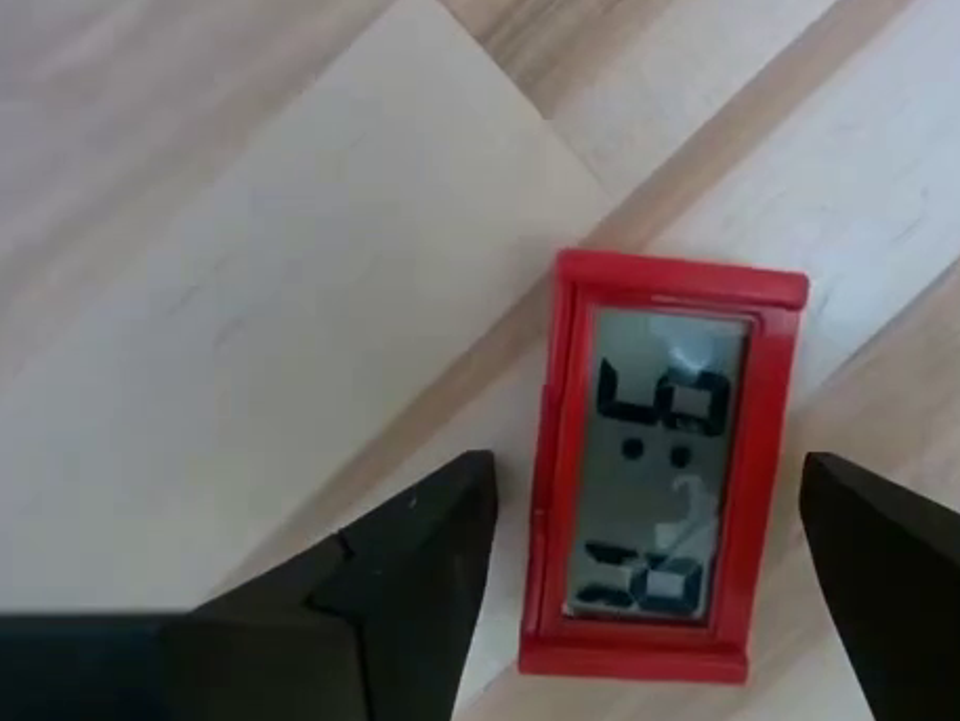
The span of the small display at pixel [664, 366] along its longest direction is 5 centimeters.
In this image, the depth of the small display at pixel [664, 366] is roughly 10 centimeters.
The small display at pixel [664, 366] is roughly 2 centimeters across.
